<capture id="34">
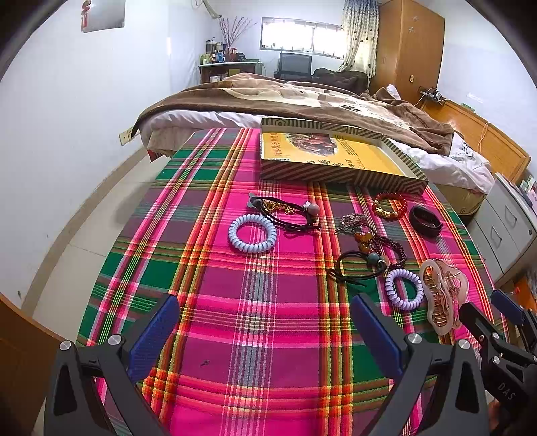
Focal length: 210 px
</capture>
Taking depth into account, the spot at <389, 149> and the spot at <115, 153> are 1588 millimeters apart.
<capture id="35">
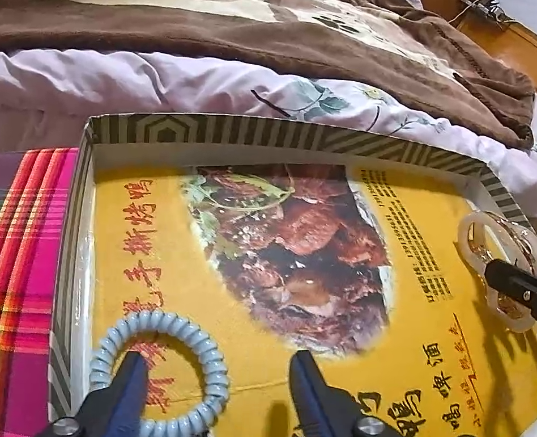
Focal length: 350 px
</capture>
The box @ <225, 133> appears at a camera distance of 206 millimeters.
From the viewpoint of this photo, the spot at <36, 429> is 92 millimeters away.
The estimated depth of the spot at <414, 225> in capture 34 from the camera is 251 millimeters.
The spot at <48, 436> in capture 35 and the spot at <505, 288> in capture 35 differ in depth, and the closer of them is the spot at <48, 436> in capture 35.
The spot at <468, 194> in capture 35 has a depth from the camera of 293 millimeters.
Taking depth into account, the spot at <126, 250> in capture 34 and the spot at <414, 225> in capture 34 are 394 millimeters apart.
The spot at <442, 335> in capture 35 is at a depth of 172 millimeters.
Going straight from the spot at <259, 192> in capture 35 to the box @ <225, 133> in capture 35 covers 41 millimeters.
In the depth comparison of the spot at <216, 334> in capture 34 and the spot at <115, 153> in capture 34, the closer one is the spot at <216, 334> in capture 34.
